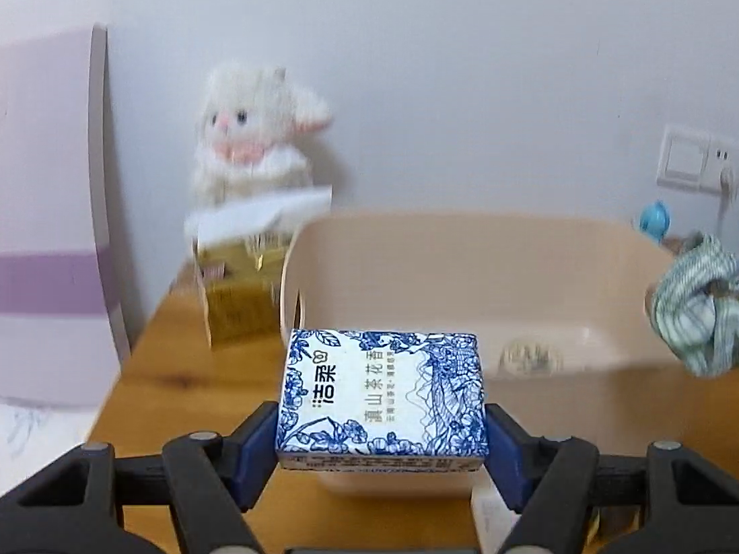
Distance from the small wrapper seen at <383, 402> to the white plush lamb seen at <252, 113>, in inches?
Roughly 17.4 inches.
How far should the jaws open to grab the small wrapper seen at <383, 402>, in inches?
I'd put it at 2.3 inches.
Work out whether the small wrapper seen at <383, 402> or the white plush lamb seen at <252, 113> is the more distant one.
The white plush lamb.
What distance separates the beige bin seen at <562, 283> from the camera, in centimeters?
About 44.1 centimeters.
